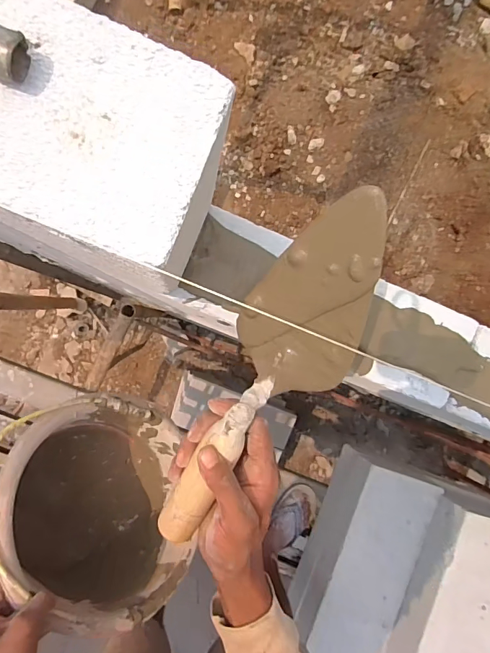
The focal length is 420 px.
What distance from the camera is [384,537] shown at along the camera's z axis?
1.089 meters

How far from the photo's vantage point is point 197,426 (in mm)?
342

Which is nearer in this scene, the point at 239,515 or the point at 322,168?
the point at 239,515

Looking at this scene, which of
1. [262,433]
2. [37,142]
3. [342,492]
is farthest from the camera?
[342,492]

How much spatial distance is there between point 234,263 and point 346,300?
5.96 inches

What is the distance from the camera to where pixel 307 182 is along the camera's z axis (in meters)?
2.765

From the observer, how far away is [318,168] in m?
2.759

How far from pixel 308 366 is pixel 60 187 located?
212mm

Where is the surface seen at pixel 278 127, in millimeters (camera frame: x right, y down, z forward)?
(200, -1218, 2709)

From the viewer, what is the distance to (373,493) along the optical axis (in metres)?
1.091

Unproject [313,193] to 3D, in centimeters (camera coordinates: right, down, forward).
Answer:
(42.7, -83.8, 278.4)

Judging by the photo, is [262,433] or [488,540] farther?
[488,540]

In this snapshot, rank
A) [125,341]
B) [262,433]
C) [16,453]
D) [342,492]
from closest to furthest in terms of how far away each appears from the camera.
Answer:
1. [262,433]
2. [16,453]
3. [342,492]
4. [125,341]

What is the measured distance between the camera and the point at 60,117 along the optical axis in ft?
0.655

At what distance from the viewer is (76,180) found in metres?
0.200

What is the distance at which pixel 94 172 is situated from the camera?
0.202 meters

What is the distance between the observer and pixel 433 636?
3.280 ft

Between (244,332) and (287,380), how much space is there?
52 millimetres

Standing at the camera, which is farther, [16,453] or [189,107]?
[16,453]

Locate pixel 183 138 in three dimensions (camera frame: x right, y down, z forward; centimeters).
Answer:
(-3.0, -9.0, 20.8)

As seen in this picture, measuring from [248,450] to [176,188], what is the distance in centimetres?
22.0

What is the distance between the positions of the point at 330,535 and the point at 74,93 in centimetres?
123.0

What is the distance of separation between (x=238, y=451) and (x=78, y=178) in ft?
0.749
